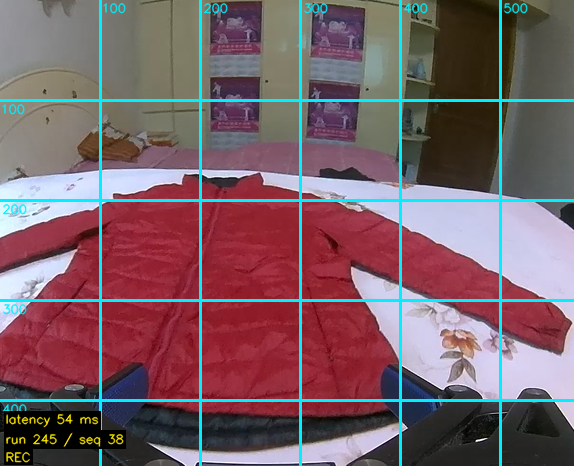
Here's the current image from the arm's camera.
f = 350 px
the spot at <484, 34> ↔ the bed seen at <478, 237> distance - 3.1m.
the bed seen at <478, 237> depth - 0.6m.
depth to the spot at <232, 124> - 2.7m.
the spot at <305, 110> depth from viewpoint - 2.6m.
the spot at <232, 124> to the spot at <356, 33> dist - 1.2m.
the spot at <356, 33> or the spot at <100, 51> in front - The spot at <100, 51>.
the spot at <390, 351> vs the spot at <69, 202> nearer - The spot at <390, 351>.
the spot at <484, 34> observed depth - 2.5m.
